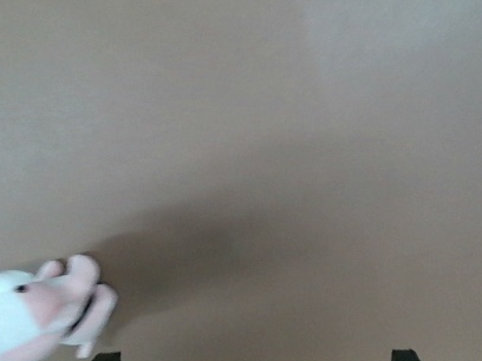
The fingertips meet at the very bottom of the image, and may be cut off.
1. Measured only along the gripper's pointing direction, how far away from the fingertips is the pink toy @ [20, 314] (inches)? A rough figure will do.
About 13 inches.
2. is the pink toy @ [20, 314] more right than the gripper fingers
No.
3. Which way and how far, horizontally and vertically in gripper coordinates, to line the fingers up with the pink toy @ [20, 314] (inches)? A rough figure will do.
11 inches left; 4 inches down.
